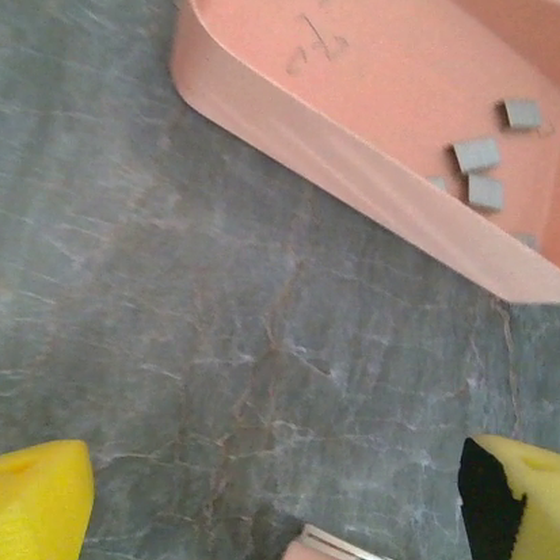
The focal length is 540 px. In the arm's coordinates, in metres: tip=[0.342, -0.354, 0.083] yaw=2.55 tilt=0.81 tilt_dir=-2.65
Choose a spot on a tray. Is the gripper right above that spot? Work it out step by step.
Tray: pixel (383, 69)
Where the gripper would land: (176, 440)
Offset right in the picture ≈ 0.076 m
Offset up in the picture ≈ 0.136 m
Picture right, in the arm's axes = (cos(yaw), sin(yaw)) = (cos(2.55), sin(2.55)) = (-0.830, 0.558)
Picture up, in the arm's axes = (-sin(yaw), cos(yaw)) = (-0.558, -0.830)
Move = offset right · picture right + offset up · picture up = 0.076 · (-0.830, 0.558) + 0.136 · (-0.558, -0.830) = (-0.139, -0.070) m
Target = tip + move = (0.342, -0.354) + (-0.139, -0.070) = (0.203, -0.424) m
Length of the move = √((-0.139)² + (-0.070)²) = 0.156 m
Lined up (within 0.02 m)? 0.156 ≥ 0.02, so no
